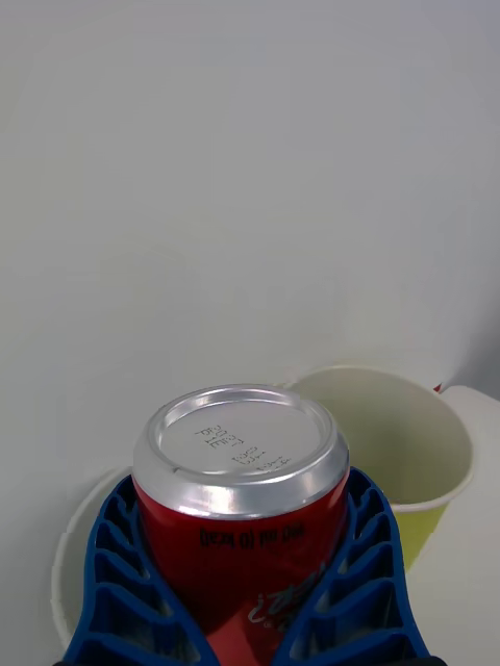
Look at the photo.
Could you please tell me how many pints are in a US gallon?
There are eight pints in a US gallon.
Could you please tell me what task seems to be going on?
Picking up or moving a can
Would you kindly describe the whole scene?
Blue gripper fingers hold a red and silver can upside down, with printed codes visible on its base. Behind it to the right is an open, round container with a pale inside and a yellow-green outside, and the rim of another pale container shows at the lower left. The background is a plain, light grey surface.
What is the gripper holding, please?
An upside-down red soda can
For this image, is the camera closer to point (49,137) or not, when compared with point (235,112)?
yes
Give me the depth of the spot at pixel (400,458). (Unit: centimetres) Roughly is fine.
about 50 cm
